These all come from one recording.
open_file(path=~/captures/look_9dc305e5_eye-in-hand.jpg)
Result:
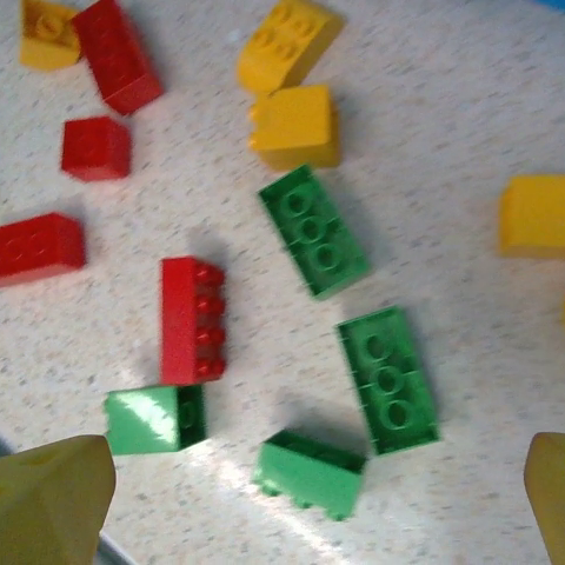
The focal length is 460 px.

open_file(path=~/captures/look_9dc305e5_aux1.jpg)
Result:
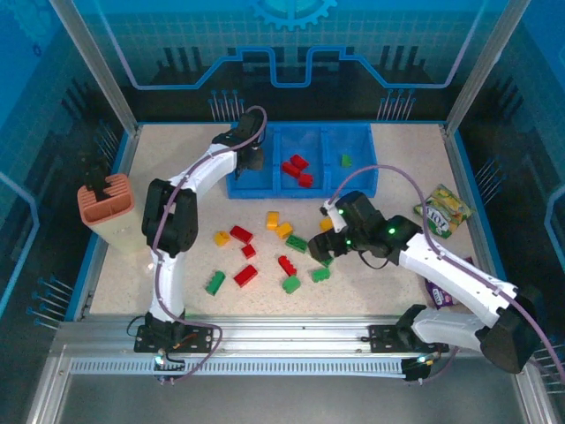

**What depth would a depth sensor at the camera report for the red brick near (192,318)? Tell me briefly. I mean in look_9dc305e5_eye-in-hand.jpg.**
The camera is 226 mm from the red brick near (192,318).

